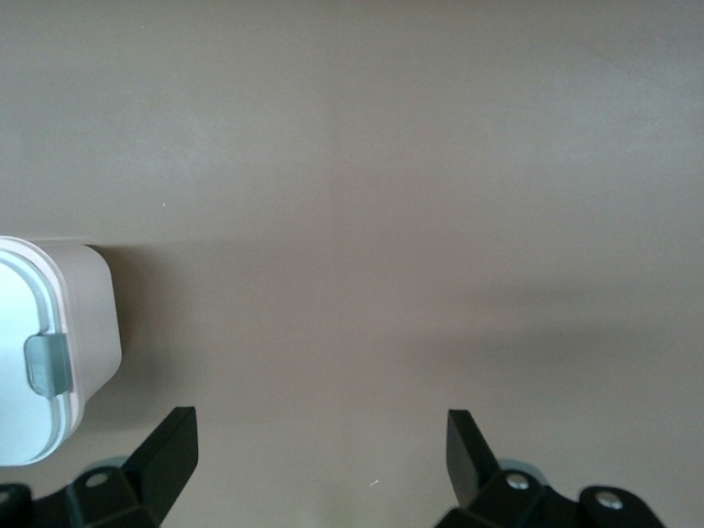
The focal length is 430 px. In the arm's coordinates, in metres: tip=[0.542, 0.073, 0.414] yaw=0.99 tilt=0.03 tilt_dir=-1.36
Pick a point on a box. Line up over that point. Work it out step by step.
Box: pixel (81, 315)
Where the gripper would land: (349, 269)
Offset right in the image ≈ -0.298 m
Offset up in the image ≈ -0.031 m
Image right, in the arm's axes = (cos(yaw), sin(yaw)) = (cos(0.99), sin(0.99)) = (0.549, 0.836)
Image up, in the arm's axes = (-sin(yaw), cos(yaw)) = (-0.836, 0.549)
Move = offset right × image right + offset up × image up = -0.298 × (0.549, 0.836) + (-0.031) × (-0.836, 0.549) = (-0.138, -0.266) m
Target = tip + move = (0.542, 0.073) + (-0.138, -0.266) = (0.404, -0.193) m
Length of the move = √((-0.138)² + (-0.266)²) = 0.300 m
Lined up before moving (within 0.02 m)? 0.300 ≥ 0.02, so no
